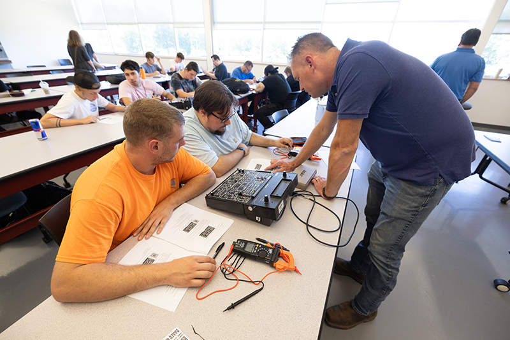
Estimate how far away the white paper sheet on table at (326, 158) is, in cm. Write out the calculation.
Opposite edges: (317, 151), (360, 169)
Physical size ≈ 34.8 cm
Size in pixels = √((360 - 317)² + (169 - 151)²) = 47 px
Focal length ≈ 210 px
Distance = focal length · physical size / size in pixels = 210 · 34.8 / 47 = 155.5 cm
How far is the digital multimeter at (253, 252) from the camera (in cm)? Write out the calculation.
Opposite edges: (233, 244), (280, 254)
Physical size ≈ 18.5 cm
Size in pixels = √((280 - 233)² + (254 - 244)²) = 48 px
Distance = focal length · physical size / size in pixels = 210 · 18.5 / 48 = 80.9 cm
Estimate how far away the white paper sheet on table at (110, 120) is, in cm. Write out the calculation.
Opposite edges: (100, 117), (122, 121)
Physical size ≈ 25.5 cm
Size in pixels = √((122 - 100)² + (121 - 117)²) = 22 px
Distance = focal length · physical size / size in pixels = 210 · 25.5 / 22 = 243.4 cm
